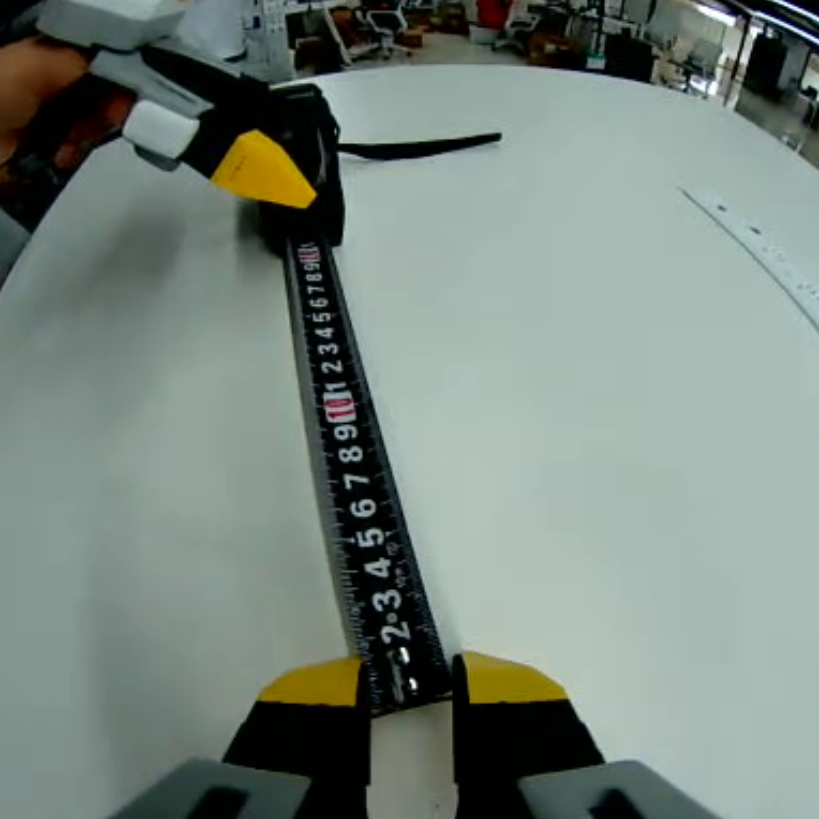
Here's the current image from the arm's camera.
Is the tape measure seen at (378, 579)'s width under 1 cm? No
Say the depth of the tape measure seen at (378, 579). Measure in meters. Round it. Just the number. 0.12
